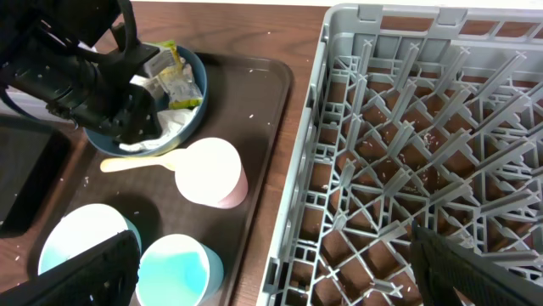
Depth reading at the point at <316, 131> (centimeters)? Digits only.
35.8

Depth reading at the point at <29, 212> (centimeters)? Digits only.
40.7

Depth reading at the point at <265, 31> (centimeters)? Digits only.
49.0

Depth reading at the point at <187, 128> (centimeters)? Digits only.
38.7

